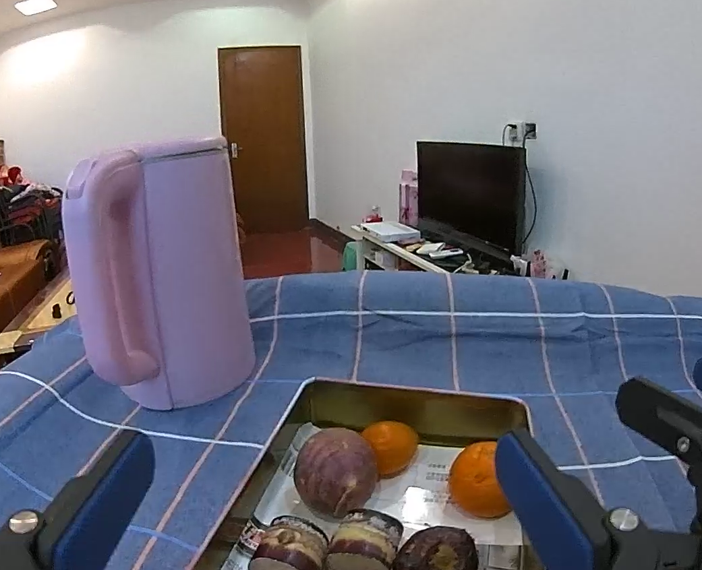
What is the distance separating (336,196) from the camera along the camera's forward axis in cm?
374.7

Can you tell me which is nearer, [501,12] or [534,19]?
[534,19]

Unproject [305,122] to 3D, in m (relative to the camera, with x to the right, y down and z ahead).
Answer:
(-0.463, -1.733, 4.121)

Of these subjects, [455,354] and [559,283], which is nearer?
[455,354]

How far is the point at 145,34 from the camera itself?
10.453ft

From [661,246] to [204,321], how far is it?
53.73 inches

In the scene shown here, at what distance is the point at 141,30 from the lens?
124.45 inches

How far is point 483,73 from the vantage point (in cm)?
171.9

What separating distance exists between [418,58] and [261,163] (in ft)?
7.57

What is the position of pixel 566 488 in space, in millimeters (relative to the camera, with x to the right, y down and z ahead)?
(49, 44, 74)

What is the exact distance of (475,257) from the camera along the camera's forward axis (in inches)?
68.49

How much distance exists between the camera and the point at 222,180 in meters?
0.31

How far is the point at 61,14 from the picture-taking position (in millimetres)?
2719

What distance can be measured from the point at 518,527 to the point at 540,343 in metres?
0.21

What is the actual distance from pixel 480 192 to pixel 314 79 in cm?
290.2

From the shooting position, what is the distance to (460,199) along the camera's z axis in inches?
72.69

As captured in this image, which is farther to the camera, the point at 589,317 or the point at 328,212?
the point at 328,212
